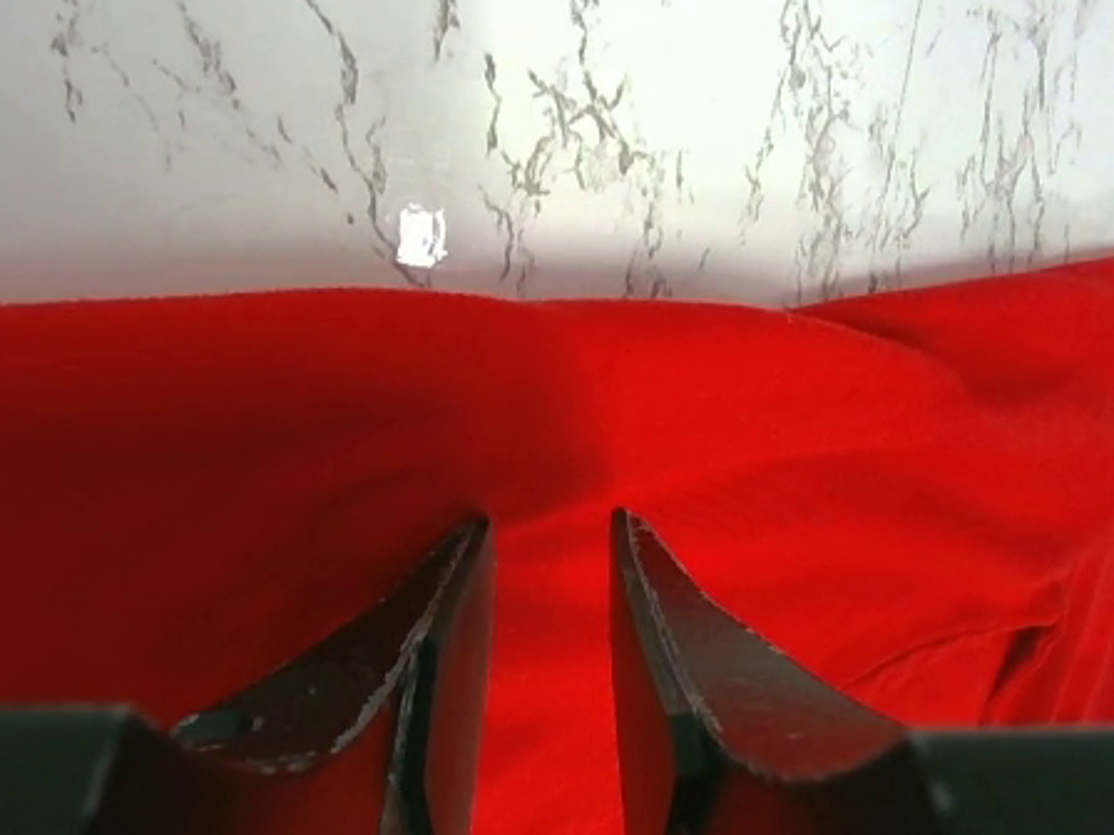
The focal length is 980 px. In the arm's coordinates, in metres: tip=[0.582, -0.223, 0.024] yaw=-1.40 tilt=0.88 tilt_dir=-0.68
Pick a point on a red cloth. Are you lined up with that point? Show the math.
Red cloth: at (938, 488)
Going straight down, the gripper lands at: (516, 526)
Gap right in the picture ≈ 0.146 m
Gap up in the picture ≈ -0.037 m (measured in the arm's xy plane; from this camera angle, the point appears above the landing spot)
Picture right, in the arm's axes = (cos(yaw), sin(yaw)) = (cos(-1.40), sin(-1.40)) = (0.170, -0.985)
Picture up, in the arm's axes = (-sin(yaw), cos(yaw)) = (0.985, 0.170)
Move = gap right · picture right + gap up · picture up = 0.146 · (0.170, -0.985) + (-0.037) · (0.985, 0.170) = (-0.012, -0.150) m
New position = tip + move = (0.582, -0.223) + (-0.012, -0.150) = (0.570, -0.373) m
Length of the move = √((-0.012)² + (-0.150)²) = 0.150 m
Lined up (within 0.02 m)? 0.150 ≥ 0.02, so no
